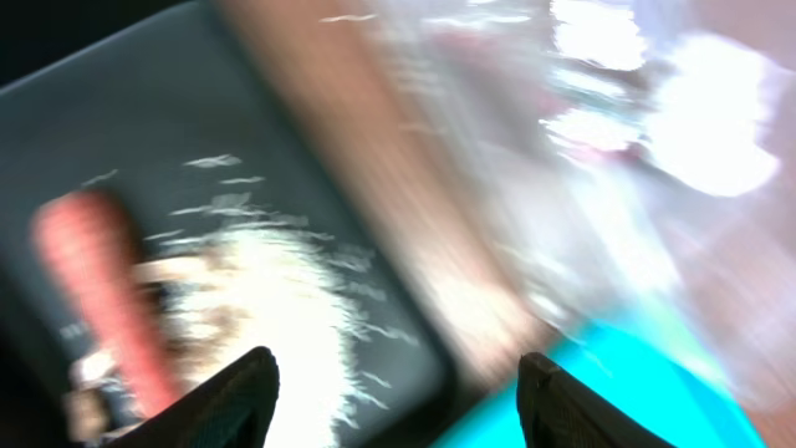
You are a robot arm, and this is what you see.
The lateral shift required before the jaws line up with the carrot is 0.156 metres to the left.
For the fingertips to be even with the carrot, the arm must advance 0.105 metres.
